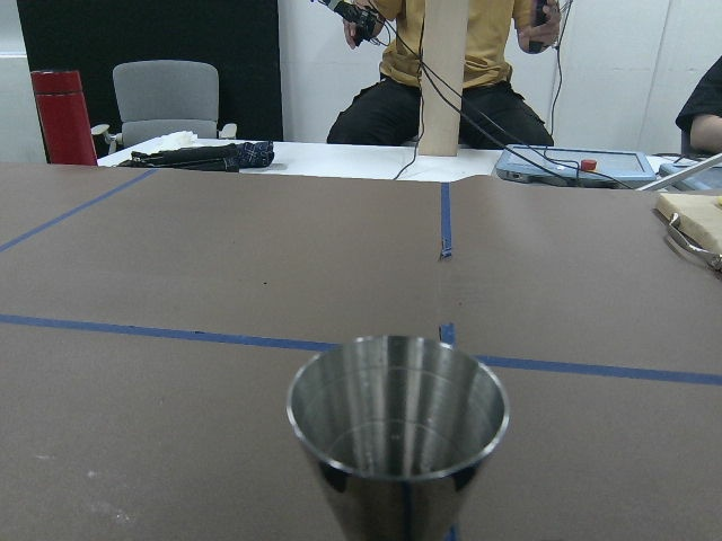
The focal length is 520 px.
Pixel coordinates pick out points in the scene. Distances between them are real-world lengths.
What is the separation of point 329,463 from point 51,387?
268mm

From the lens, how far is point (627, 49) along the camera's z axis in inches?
88.43

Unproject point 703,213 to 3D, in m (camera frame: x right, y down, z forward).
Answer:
(0.344, -0.060, 0.526)

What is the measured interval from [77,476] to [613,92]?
102.05 inches

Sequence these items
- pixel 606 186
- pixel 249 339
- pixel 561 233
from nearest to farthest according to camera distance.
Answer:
pixel 249 339, pixel 561 233, pixel 606 186

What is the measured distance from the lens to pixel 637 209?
1.943ft

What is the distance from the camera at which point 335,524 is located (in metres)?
0.220

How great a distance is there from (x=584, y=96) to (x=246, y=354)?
2.432 metres

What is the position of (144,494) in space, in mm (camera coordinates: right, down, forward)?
(-97, 99, 234)

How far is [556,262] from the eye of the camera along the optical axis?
46.2 cm

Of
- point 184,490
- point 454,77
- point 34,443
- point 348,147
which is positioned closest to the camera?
point 184,490

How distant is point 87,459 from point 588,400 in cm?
26.3

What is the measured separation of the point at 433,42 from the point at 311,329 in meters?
0.993

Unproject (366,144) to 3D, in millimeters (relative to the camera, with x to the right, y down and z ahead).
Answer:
(12, -354, 1441)

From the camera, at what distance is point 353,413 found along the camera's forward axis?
0.135m

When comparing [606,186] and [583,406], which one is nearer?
[583,406]

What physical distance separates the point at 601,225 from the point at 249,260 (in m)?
0.359

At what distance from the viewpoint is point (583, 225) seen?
54.3cm

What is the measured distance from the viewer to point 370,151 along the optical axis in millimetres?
1301

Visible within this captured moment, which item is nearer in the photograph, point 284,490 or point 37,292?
point 284,490

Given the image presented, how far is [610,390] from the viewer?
302mm

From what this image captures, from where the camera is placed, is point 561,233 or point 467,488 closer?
point 467,488

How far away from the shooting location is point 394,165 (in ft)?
3.866
